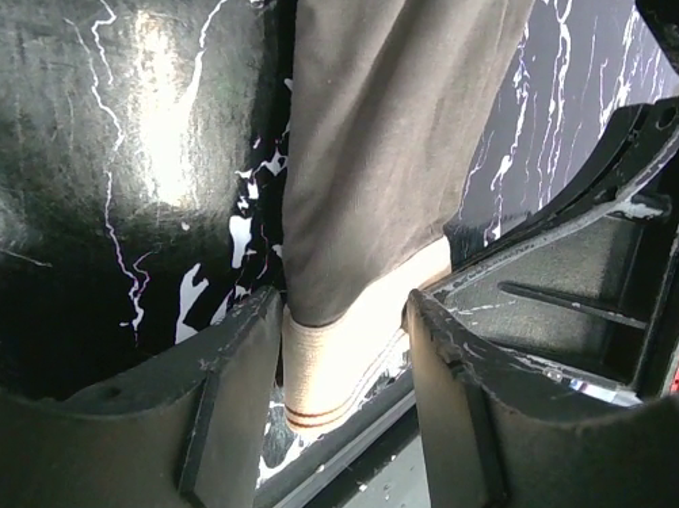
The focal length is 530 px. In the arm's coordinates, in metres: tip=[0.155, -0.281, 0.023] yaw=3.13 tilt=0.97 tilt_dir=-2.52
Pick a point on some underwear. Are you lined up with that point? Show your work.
Underwear: at (412, 106)
Where the gripper would land, going straight down: (339, 301)
Offset right in the image ≈ 0.018 m
Offset up in the image ≈ 0.053 m
Image right, in the arm's axes = (cos(yaw), sin(yaw)) = (cos(3.13), sin(3.13)) = (-1.000, 0.012)
Image up, in the arm's axes = (-sin(yaw), cos(yaw)) = (-0.012, -1.000)
Move = offset right × image right + offset up × image up = 0.018 × (-1.000, 0.012) + 0.053 × (-0.012, -1.000) = (-0.019, -0.053) m
Goal = tip + move = (0.155, -0.281) + (-0.019, -0.053) = (0.136, -0.334) m
Distance to move = √((-0.019)² + (-0.053)²) = 0.056 m
Lined up (within 0.02 m)? 0.056 ≥ 0.02, so no
